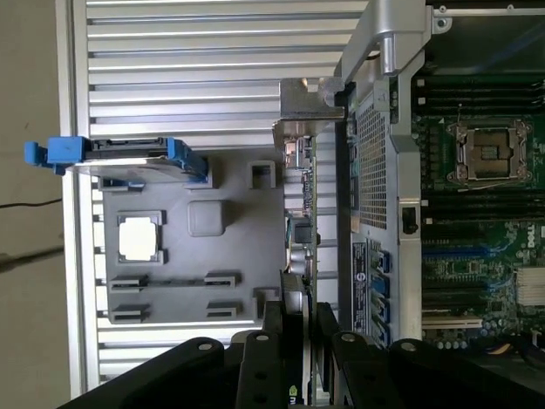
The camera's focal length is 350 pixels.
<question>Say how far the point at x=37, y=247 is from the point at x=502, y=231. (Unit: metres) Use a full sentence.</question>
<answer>As the crow flies, the point at x=37, y=247 to the point at x=502, y=231 is 1.414 m.</answer>
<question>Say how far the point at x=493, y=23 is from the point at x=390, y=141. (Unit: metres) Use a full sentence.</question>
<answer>As the crow flies, the point at x=493, y=23 to the point at x=390, y=141 is 0.128 m.</answer>
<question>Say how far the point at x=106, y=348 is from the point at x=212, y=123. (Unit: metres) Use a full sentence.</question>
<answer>As the crow flies, the point at x=106, y=348 to the point at x=212, y=123 is 0.308 m.</answer>
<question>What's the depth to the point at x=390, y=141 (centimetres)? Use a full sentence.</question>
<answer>Measured from the camera, the point at x=390, y=141 is 26.2 cm away.</answer>
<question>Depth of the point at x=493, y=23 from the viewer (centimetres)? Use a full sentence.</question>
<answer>The point at x=493, y=23 appears at a camera distance of 27.0 cm.</answer>
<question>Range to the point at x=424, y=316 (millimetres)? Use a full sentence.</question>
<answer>The point at x=424, y=316 lies at roughly 400 mm from the camera.</answer>
